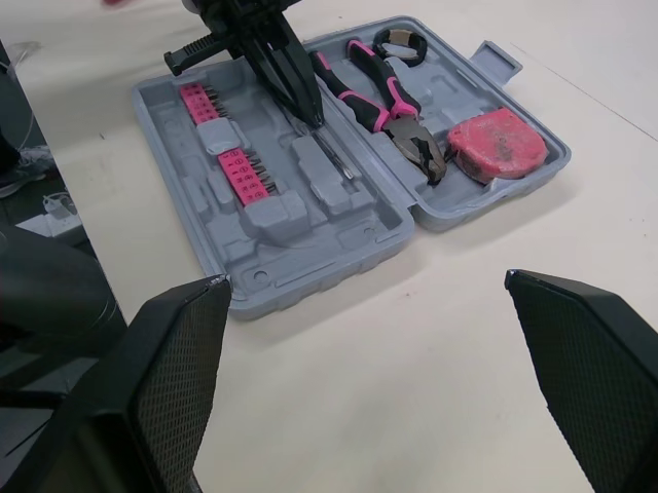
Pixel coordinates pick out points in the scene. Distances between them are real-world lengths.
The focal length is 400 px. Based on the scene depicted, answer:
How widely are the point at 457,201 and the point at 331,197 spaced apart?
8.2cm

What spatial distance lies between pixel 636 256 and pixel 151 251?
30.1 centimetres

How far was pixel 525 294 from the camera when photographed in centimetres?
9.4

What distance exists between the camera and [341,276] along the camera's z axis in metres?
0.224

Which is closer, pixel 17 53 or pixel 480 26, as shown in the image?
pixel 17 53

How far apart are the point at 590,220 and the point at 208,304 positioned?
0.893 feet

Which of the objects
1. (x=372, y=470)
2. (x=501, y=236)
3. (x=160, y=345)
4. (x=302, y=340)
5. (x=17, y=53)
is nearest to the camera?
(x=160, y=345)

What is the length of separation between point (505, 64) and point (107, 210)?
30.2 centimetres

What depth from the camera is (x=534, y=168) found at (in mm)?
260

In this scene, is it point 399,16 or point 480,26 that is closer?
point 399,16

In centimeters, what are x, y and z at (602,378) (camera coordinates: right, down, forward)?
(4.5, 2.1, 6.7)

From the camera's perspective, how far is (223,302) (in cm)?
9.7

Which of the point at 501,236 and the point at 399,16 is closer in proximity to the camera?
the point at 501,236

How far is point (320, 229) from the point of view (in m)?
0.238

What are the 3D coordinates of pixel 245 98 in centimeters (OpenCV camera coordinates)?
(-6.5, -11.5, 29.9)

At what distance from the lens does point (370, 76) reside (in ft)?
1.051

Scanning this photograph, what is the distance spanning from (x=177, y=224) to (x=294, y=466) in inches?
6.00

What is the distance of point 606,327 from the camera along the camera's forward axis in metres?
0.066

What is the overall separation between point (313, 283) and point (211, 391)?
0.129m

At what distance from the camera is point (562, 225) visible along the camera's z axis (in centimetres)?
26.4

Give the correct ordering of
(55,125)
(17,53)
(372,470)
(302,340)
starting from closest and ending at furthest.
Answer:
(372,470), (302,340), (55,125), (17,53)

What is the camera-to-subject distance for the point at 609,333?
0.065 meters

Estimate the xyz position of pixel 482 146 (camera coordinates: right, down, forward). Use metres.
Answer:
(0.100, -0.070, 0.267)
